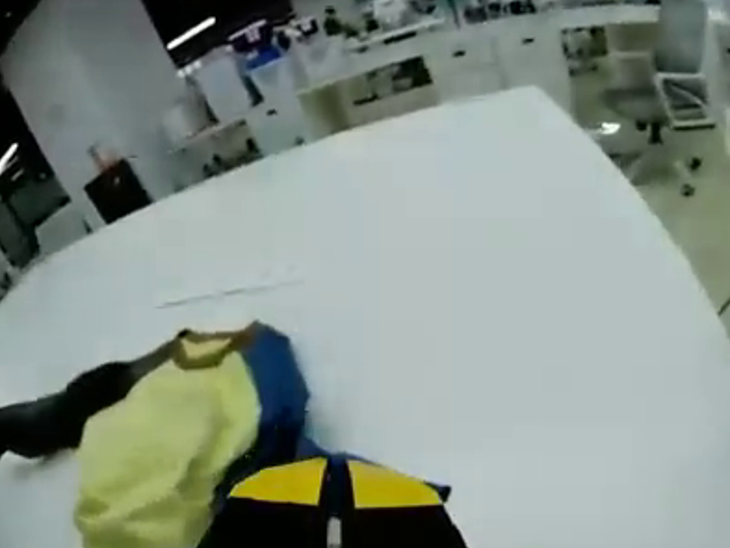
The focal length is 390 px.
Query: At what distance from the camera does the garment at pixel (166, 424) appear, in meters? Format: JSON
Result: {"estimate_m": 0.339}
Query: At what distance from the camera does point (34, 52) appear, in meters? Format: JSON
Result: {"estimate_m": 1.929}
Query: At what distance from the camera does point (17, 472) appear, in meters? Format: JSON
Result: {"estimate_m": 0.357}
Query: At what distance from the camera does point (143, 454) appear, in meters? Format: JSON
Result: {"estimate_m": 0.300}
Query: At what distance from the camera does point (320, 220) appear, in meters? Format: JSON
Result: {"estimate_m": 0.617}
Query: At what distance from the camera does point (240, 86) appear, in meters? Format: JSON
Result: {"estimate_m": 2.223}
